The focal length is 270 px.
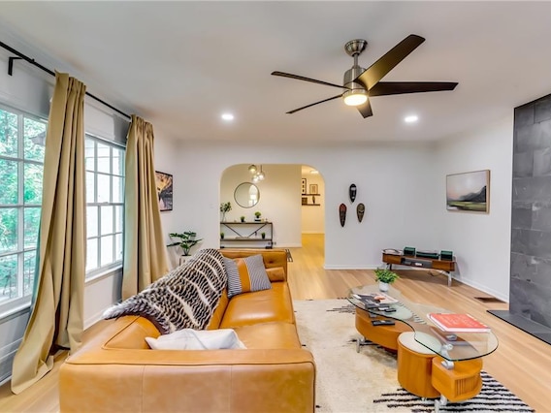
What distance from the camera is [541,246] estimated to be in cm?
303

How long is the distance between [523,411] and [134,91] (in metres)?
4.31

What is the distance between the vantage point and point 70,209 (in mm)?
2449

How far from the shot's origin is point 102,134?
3199 mm

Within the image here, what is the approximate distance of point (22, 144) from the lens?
7.47ft

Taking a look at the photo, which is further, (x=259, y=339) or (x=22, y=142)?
(x=22, y=142)

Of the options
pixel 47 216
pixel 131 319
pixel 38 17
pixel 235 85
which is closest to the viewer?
pixel 131 319

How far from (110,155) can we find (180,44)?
80.5 inches

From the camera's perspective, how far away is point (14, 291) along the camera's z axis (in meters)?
2.25

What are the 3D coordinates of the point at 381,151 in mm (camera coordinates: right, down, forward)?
(2167, -1118, 5526)

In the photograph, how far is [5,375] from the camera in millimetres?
2073

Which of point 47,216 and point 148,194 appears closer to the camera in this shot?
point 47,216

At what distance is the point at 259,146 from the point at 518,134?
12.9 ft

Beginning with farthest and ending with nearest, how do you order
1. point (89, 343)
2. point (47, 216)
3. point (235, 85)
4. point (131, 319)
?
point (235, 85) > point (47, 216) > point (131, 319) > point (89, 343)

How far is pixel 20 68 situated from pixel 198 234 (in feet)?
12.1

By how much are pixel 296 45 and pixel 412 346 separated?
2.41 m

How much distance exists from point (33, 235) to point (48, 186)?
51 centimetres

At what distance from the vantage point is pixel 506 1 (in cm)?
161

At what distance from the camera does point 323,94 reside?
9.83ft

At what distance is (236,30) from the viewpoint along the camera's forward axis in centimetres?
192

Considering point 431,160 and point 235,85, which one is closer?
point 235,85

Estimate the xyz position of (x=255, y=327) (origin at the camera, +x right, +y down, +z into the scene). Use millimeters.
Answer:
(-149, 914, 2067)

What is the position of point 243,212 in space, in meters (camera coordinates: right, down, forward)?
(-0.95, 0.18, 8.06)
